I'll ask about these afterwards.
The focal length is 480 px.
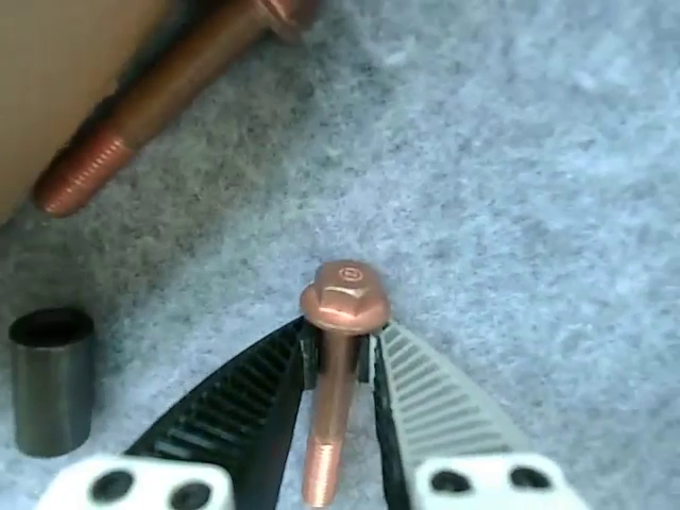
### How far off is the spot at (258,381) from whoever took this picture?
The spot at (258,381) appears at a camera distance of 0.099m.

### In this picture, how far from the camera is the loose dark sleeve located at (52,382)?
Relative to the camera, the loose dark sleeve located at (52,382) sits at a depth of 0.112m.

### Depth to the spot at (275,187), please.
The depth of the spot at (275,187) is 0.106m.

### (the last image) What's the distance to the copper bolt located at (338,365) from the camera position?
The depth at the copper bolt located at (338,365) is 0.113m.

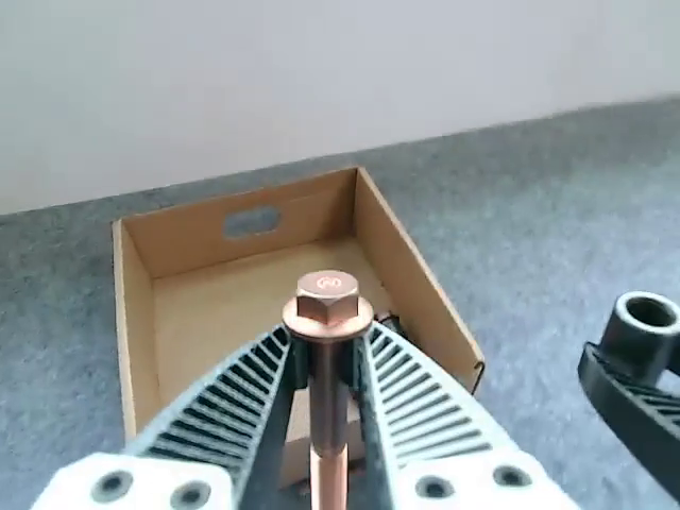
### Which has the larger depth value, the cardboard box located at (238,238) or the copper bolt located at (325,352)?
Of the cardboard box located at (238,238) and the copper bolt located at (325,352), the camera is farther from the cardboard box.

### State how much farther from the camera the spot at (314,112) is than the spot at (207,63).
The additional distance from the camera to the spot at (314,112), beyond the spot at (207,63), is 0.061m.

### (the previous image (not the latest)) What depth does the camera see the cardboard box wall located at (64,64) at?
The z-distance from the camera to the cardboard box wall located at (64,64) is 0.075m.

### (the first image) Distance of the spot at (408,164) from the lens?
Along the camera's viewing axis, the spot at (408,164) is 0.102m out.

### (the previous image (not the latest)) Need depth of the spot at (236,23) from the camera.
The distance from the camera to the spot at (236,23) is 0.084m.

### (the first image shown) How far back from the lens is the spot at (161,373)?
From the lens, the spot at (161,373) is about 0.126m away.

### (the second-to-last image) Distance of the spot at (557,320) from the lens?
From where the picture was taken, the spot at (557,320) is about 0.114m away.

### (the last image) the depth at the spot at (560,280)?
The spot at (560,280) sits 0.376m from the camera.

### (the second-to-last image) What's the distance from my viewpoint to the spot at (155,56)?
The z-distance from the camera to the spot at (155,56) is 0.096m.

